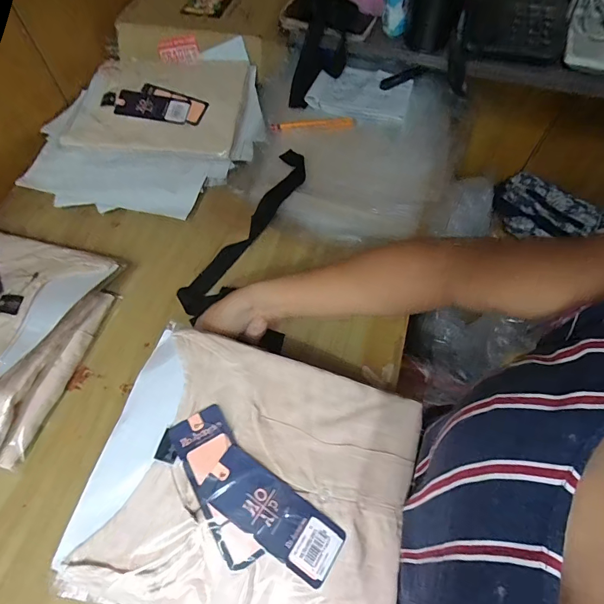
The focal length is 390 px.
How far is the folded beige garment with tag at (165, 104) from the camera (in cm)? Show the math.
Opposite edges: (82, 99), (241, 112)
True span ≈ 25.3 cm
Span in the image = √((241 − 82)² + (112 − 99)²) = 160 px
Depth = focal length × true span / span in the image = 390 × 25.3 / 160 = 61.7 cm
